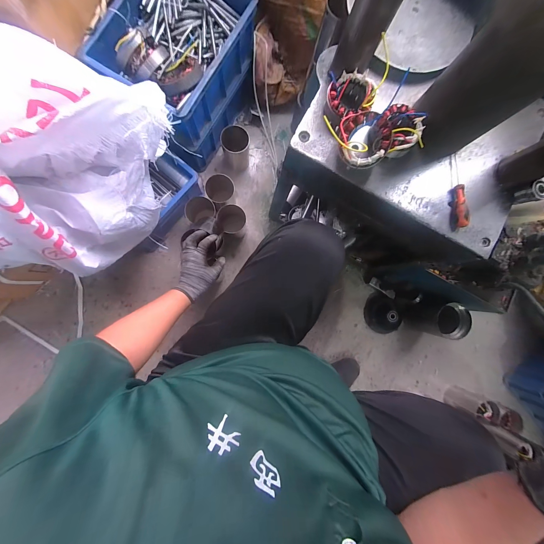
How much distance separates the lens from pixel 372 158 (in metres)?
0.414

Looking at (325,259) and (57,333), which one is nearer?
(325,259)

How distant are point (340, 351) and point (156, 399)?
811mm

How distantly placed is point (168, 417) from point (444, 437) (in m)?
0.496

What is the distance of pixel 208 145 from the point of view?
831 mm

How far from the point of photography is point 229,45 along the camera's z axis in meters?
0.634

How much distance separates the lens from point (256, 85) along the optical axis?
819 mm

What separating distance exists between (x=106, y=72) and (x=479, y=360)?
1.615 m

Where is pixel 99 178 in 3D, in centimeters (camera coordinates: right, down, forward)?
(-39.0, -21.3, 53.5)

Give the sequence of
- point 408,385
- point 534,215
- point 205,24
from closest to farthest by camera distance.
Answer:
point 534,215 < point 205,24 < point 408,385

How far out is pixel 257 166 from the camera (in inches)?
35.84

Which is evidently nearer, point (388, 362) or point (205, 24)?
point (205, 24)

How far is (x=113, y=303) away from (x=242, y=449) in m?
0.815

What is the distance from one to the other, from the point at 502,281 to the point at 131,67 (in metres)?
1.093

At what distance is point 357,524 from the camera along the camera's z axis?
20.2 cm

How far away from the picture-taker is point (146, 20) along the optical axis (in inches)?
25.99

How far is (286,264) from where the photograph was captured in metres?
0.410

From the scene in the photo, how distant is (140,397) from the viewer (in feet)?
0.665

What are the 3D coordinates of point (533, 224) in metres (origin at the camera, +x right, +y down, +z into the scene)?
(0.685, -0.123, 0.619)

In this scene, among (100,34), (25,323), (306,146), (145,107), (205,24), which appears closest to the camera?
(145,107)

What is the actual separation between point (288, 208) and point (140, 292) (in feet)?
1.979

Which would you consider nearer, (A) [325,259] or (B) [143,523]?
(B) [143,523]

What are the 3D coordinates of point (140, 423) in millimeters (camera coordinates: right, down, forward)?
(-98, 113, 176)
